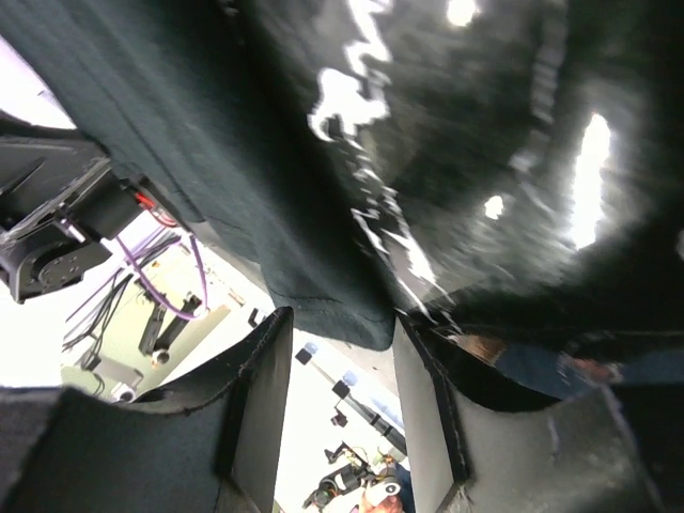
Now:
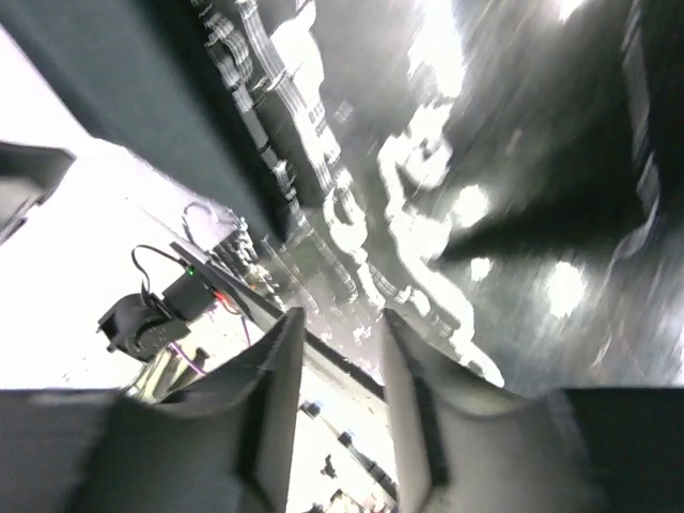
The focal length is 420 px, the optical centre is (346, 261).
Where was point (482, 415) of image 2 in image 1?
on the gripper
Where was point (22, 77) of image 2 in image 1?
out of view
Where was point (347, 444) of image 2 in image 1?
[346, 394]
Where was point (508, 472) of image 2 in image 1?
on the gripper
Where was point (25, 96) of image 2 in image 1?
out of view
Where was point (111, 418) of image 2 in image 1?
on the gripper
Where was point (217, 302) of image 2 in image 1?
[148, 211]
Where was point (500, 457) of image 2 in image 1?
on the gripper
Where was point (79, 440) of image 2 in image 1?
on the gripper
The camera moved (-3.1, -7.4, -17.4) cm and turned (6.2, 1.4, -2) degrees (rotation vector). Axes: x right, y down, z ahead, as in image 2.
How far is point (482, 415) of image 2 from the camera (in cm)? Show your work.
Match in image 1: it moves with the camera, so can't triangulate
Depth by eye: about 4.5 cm
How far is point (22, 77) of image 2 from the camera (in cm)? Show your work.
Match in image 1: out of view, so can't triangulate
Depth by eye: about 60.6 cm
